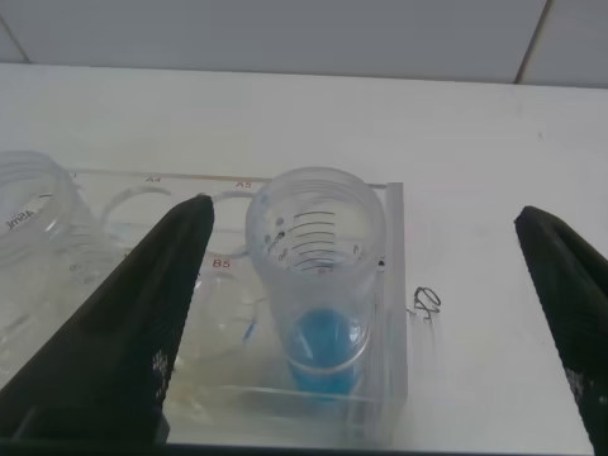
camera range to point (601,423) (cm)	8
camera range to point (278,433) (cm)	17
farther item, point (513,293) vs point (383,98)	point (383,98)
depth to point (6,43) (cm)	35
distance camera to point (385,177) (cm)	26
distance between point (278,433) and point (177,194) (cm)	16
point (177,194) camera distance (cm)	26
